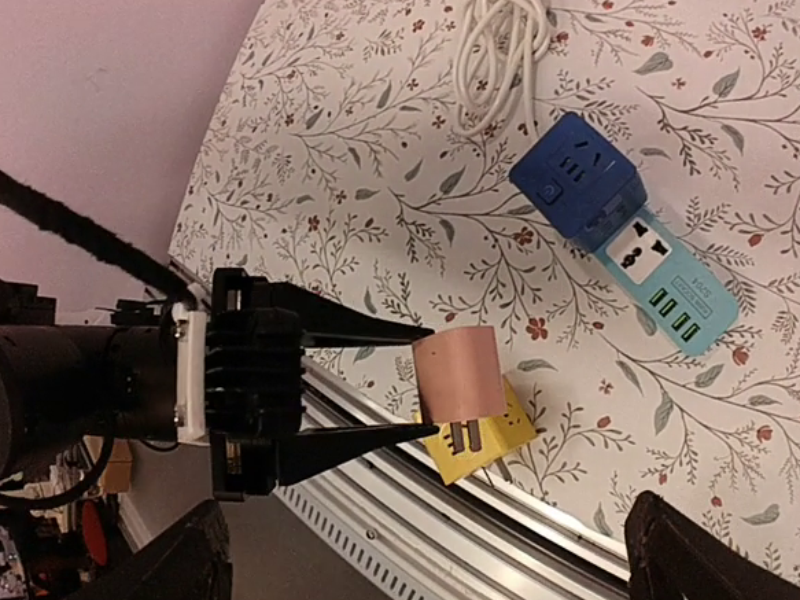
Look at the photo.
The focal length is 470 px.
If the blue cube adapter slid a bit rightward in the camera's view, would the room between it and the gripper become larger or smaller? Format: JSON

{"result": "larger"}

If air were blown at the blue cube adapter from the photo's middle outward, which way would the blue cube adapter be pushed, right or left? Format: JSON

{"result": "right"}

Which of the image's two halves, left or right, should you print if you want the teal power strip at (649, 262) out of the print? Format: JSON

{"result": "left"}

